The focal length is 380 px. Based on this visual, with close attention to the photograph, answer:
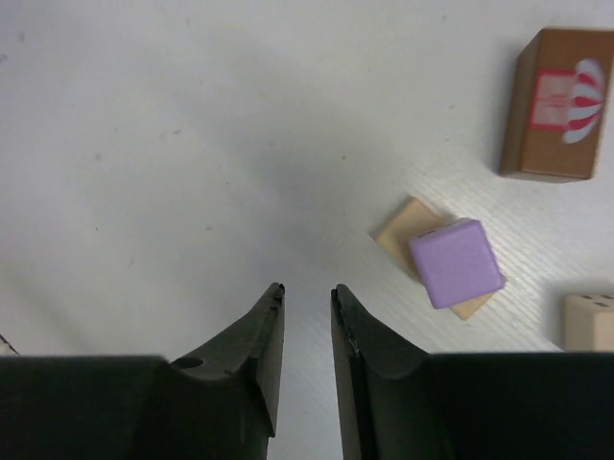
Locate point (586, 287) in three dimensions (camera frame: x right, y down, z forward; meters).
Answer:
(0.134, 0.027, 0.182)

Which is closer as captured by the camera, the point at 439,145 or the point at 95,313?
the point at 439,145

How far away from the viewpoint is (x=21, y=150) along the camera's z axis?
0.24 metres

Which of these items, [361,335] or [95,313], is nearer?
[361,335]

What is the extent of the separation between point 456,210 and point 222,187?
5.07 inches

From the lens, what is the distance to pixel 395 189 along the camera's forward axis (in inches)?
7.78

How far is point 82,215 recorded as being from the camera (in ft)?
0.78

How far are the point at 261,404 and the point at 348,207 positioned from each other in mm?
131

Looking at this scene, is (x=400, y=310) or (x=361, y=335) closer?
(x=361, y=335)

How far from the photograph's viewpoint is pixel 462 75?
187 mm

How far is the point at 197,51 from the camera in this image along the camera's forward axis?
0.21 meters

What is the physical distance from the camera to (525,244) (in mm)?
187

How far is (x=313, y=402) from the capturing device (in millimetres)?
216

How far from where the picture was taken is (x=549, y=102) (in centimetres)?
15.4

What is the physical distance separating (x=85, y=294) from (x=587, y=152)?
0.931 feet

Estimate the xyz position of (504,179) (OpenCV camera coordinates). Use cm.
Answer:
(9.6, -2.6, 18.6)

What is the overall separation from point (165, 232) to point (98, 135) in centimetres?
7.5

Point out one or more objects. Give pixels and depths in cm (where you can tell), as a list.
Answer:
- flat tan block (408,231)
- pale block (590,323): 16.1 cm
- purple-topped cube (456,262): 15.5 cm
